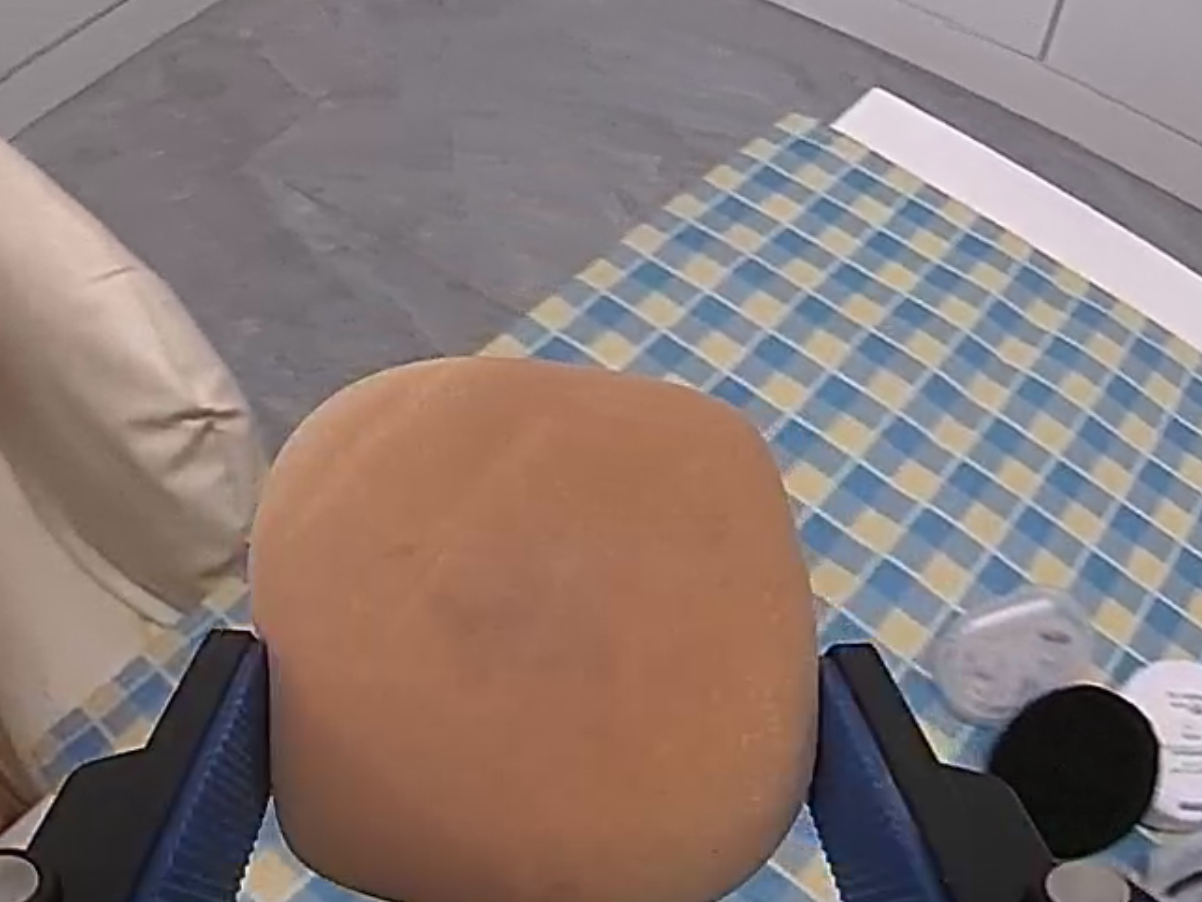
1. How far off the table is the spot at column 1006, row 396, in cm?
0.0 centimeters
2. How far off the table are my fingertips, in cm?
19.9 centimeters
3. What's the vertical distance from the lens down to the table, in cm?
32.2 centimeters
